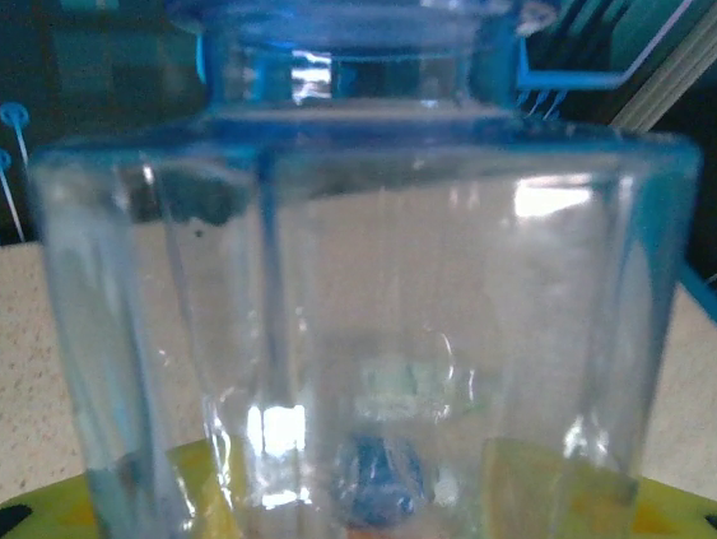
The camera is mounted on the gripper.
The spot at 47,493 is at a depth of 66 mm.
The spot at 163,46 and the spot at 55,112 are 95 mm apart.
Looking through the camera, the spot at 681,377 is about 586 mm away.
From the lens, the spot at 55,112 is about 366 mm away.
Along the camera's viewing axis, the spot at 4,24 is 307 mm out.
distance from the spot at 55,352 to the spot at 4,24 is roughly 231 mm
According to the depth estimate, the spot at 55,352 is 384 mm from the camera.
